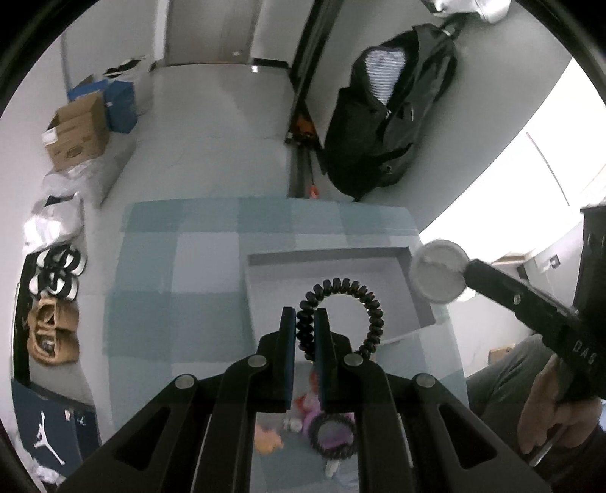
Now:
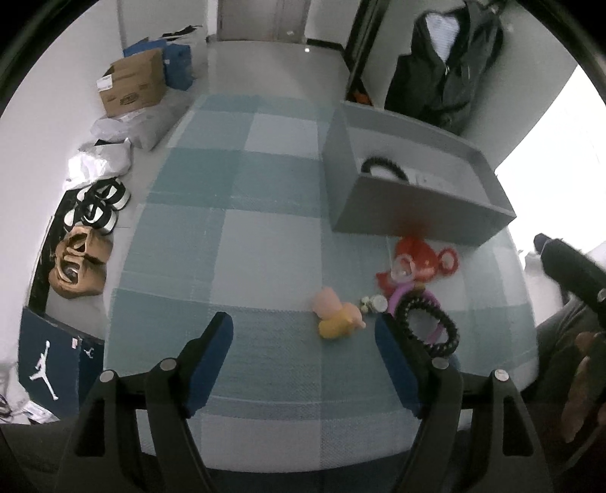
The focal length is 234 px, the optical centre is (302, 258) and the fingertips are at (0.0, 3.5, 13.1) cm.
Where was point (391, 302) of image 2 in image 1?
[305, 424]
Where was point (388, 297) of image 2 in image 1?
[303, 419]
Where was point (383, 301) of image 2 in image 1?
[299, 423]
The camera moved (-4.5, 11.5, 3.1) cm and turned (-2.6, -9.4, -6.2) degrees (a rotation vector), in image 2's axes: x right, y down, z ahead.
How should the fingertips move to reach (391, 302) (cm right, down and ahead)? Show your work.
Match in image 1: (305, 424)
Lens distortion: too large to triangulate
Depth ≈ 15.1 cm
Right of the camera ≈ 6.1 cm
Down from the camera ≈ 3.0 cm
From the fingertips = (right, down, depth) - fingertips = (6.1, 3.0, 15.1) - (0.0, 3.5, 13.1) = (6.1, -0.5, 2.0) cm
Between the fingers? no
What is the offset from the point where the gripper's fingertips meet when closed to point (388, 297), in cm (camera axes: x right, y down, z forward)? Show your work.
Match in image 1: (303, 419)
Lens distortion: too large to triangulate
Depth ≈ 16.4 cm
Right of the camera ≈ 6.4 cm
Down from the camera ≈ 2.9 cm
From the fingertips = (right, down, depth) - fingertips = (6.4, 2.9, 16.4) - (0.0, 3.5, 13.1) = (6.4, -0.6, 3.3) cm
Between the fingers? no
